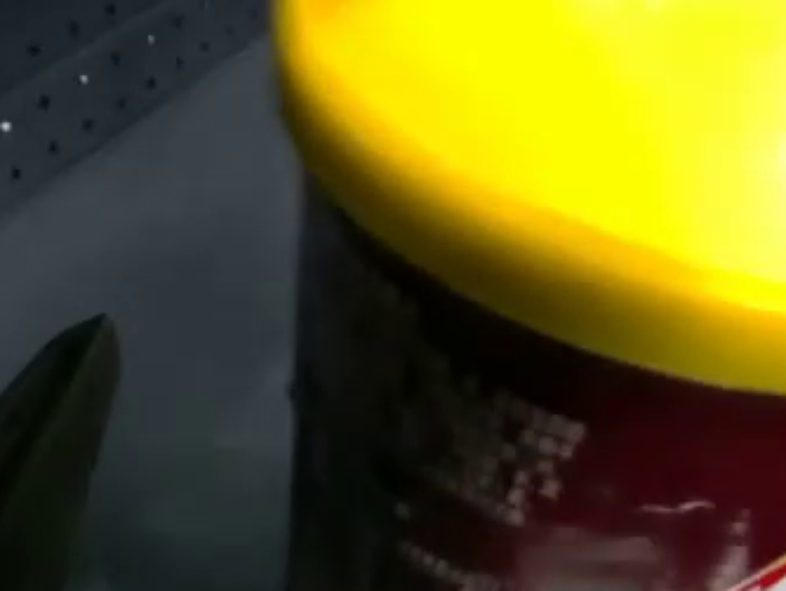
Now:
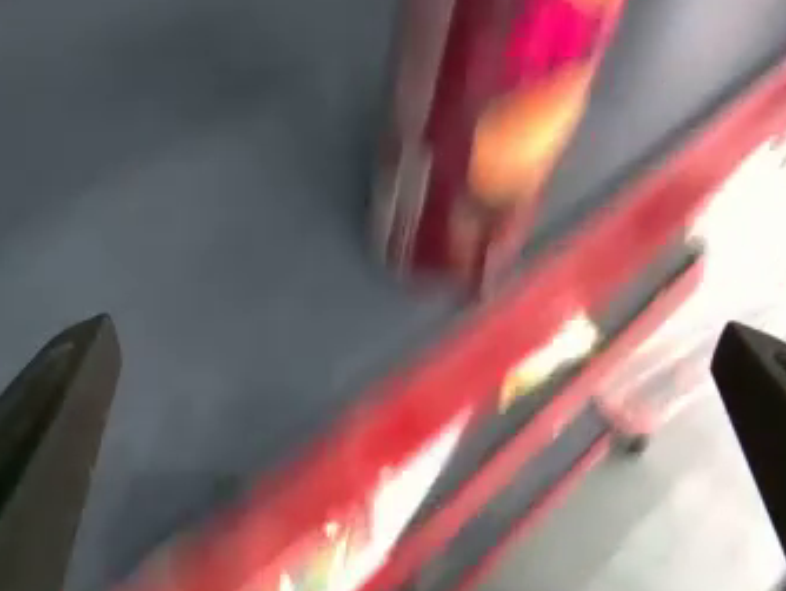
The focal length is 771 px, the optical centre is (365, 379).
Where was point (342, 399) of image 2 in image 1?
out of view
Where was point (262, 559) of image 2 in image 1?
out of view
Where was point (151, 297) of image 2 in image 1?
out of view
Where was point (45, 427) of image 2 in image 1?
on the gripper
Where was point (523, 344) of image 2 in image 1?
out of view
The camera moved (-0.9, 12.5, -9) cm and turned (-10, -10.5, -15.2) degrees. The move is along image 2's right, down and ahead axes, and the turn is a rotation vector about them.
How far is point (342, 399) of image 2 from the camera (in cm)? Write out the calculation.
In image 1: out of view, so can't triangulate
Depth by eye ≈ 28.1 cm
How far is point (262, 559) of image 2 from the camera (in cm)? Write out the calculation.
In image 1: out of view, so can't triangulate
Depth by eye ≈ 26.4 cm
